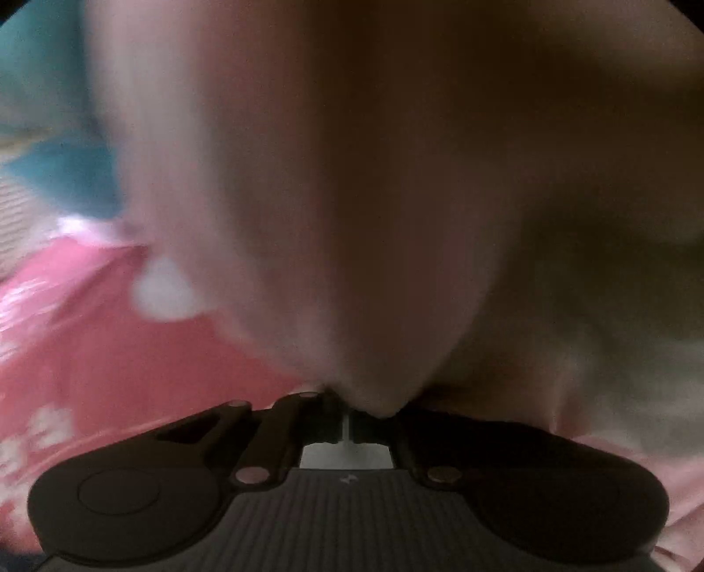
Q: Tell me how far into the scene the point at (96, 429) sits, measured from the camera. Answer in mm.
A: 146
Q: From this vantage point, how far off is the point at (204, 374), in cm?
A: 17.7
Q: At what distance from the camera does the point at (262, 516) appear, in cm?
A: 4.6
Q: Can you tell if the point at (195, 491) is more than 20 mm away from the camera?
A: yes
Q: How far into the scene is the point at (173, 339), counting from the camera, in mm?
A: 197
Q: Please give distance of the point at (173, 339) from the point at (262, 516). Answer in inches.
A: 7.2
